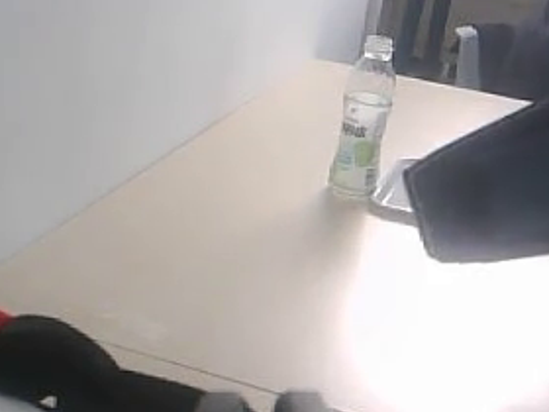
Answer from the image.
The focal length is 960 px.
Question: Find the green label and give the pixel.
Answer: <363, 122>

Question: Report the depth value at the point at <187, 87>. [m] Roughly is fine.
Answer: 0.90 metres

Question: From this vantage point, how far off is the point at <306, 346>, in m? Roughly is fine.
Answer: 0.64 metres

